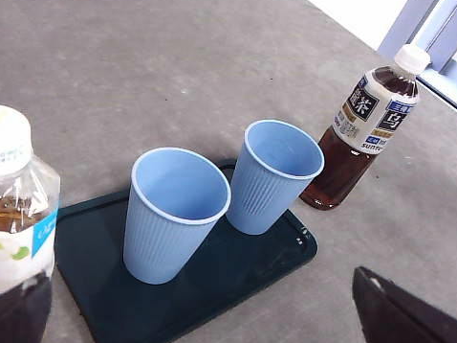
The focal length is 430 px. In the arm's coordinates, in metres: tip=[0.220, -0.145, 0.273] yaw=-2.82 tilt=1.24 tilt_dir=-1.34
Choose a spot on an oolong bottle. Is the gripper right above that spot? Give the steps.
Oolong bottle: pixel (364, 129)
Spot straight below the gripper: below the picture
Offset right in the picture ≈ 0.207 m
Offset up in the picture ≈ 0.315 m
Picture right, in the arm's axes = (cos(yaw), sin(yaw)) = (cos(-2.82), sin(-2.82)) = (-0.949, -0.316)
Picture up, in the arm's axes = (-sin(yaw), cos(yaw)) = (0.316, -0.949)
Move = offset right · picture right + offset up · picture up = 0.207 · (-0.949, -0.316) + 0.315 · (0.316, -0.949) = (-0.097, -0.364) m
Target = tip + move = (0.220, -0.145) + (-0.097, -0.364) = (0.123, -0.509) m
Length of the move = √((-0.097)² + (-0.364)²) = 0.377 m
Lined up (within 0.02 m)? 0.377 ≥ 0.02, so no
